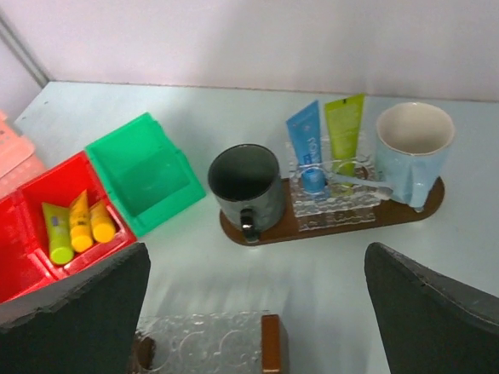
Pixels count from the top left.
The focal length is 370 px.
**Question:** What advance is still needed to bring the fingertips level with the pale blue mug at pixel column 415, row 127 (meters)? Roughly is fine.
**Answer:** 0.26 meters ahead.

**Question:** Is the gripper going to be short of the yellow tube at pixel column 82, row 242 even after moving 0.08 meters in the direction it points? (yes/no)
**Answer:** yes

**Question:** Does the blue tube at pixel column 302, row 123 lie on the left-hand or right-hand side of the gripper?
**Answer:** Right, as far as I can tell.

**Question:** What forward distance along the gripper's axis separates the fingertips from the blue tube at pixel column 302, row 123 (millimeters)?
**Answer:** It's 243 millimeters.

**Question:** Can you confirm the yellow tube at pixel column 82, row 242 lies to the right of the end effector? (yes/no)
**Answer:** no

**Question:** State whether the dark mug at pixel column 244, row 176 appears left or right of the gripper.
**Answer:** From what I can see, left.

